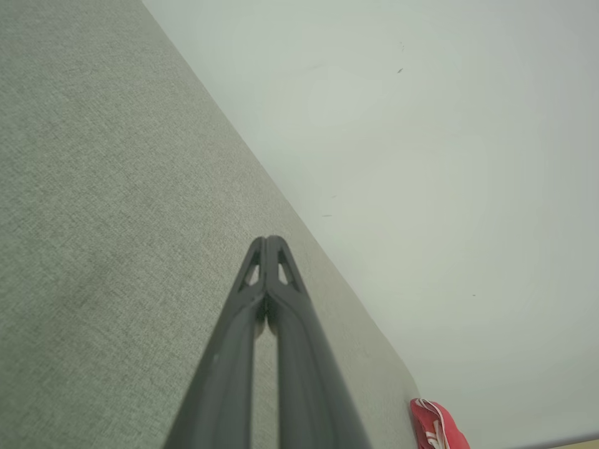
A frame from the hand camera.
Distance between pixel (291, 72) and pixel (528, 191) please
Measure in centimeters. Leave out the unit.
51.0

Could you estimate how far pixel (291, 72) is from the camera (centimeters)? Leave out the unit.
52.2

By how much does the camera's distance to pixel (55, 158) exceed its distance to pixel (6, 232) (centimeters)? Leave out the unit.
3.8

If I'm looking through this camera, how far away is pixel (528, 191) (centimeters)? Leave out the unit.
63.1

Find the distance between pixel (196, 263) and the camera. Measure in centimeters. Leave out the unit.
22.7

